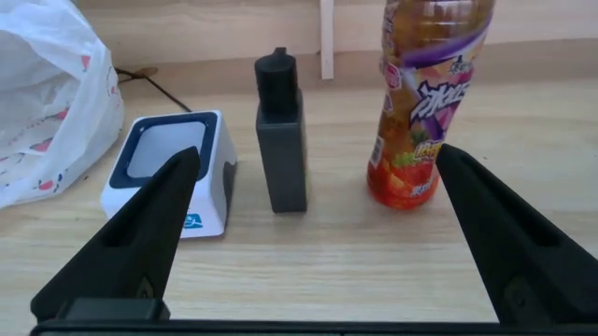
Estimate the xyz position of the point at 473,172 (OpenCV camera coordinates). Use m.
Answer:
(0.059, 0.001, 0.102)

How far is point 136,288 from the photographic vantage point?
0.074 metres

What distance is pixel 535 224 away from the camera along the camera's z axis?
8.0cm

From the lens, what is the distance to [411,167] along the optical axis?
244 millimetres

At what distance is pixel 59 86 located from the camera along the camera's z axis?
51.7 cm

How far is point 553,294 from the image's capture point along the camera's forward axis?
0.215ft

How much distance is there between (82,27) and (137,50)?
0.744 feet

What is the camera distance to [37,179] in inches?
12.95

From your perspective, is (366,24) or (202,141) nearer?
(202,141)

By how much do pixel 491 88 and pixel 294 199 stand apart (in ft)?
1.102

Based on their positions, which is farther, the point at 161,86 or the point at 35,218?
the point at 161,86

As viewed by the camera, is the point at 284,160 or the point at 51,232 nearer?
the point at 284,160

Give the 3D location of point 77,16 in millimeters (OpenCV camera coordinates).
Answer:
(-261, -183, 367)

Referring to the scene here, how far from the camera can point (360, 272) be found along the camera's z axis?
0.831 ft

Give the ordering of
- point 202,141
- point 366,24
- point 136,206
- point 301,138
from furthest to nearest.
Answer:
1. point 366,24
2. point 202,141
3. point 301,138
4. point 136,206

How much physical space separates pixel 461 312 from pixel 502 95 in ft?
1.034

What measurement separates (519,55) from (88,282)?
0.602 metres

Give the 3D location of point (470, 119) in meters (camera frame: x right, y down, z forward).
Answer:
(0.217, -0.061, 0.378)

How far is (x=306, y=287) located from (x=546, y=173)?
0.271 m

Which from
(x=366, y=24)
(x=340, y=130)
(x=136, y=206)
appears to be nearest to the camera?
(x=136, y=206)

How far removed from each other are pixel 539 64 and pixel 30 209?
69.3 cm

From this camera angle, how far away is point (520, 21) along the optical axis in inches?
19.07

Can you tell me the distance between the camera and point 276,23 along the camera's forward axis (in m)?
0.529
